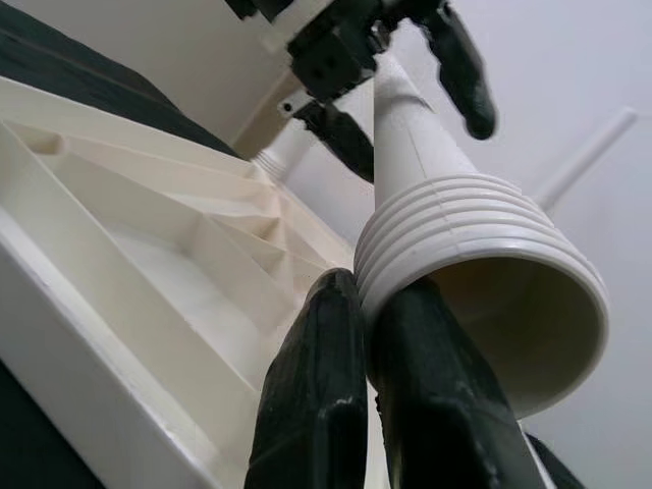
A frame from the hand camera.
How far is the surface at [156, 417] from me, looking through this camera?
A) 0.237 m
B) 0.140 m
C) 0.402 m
B)
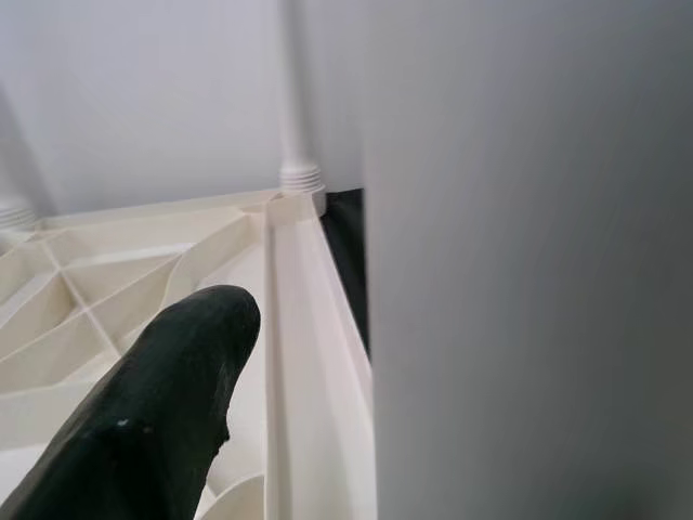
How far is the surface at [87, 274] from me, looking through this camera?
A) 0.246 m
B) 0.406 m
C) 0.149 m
B)
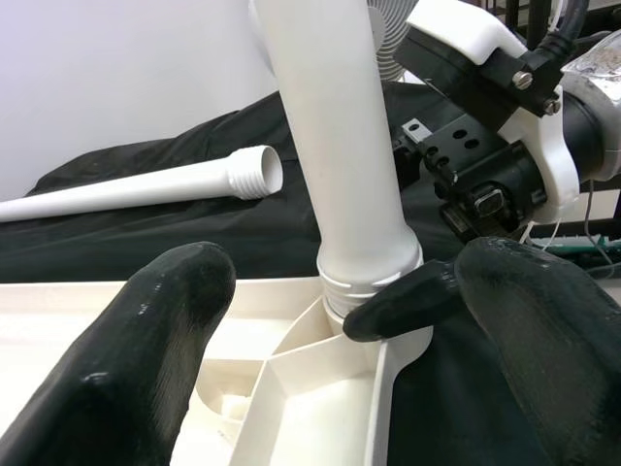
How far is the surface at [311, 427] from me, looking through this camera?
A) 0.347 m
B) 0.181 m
B)
